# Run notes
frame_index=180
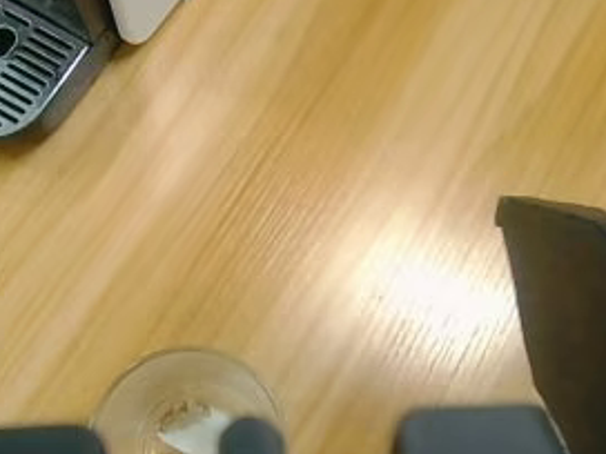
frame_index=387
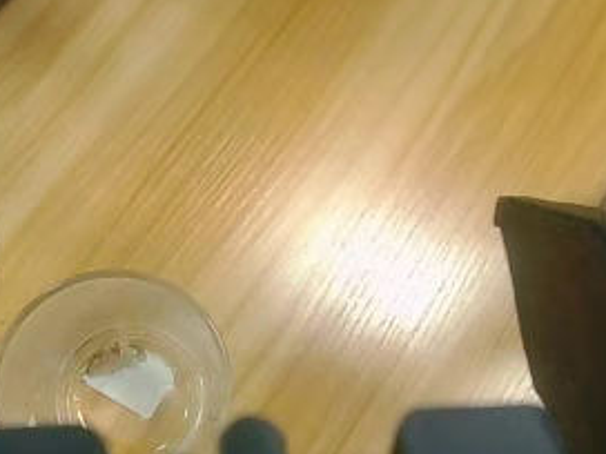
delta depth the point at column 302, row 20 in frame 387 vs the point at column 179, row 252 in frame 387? 1.7 in.
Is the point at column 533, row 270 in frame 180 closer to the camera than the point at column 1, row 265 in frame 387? Yes.
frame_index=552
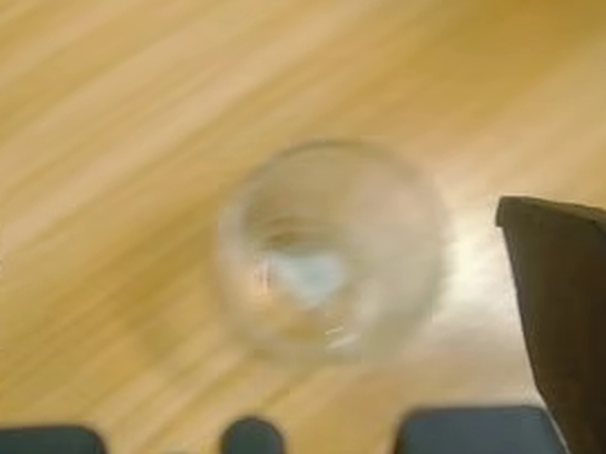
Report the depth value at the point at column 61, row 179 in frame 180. 13.4 in.
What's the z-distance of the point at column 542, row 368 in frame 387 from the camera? 4.3 in.
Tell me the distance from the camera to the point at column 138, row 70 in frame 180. 14.4 in.
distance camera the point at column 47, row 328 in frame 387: 8.3 in.
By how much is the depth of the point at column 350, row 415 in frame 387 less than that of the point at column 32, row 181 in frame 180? 2.2 in.
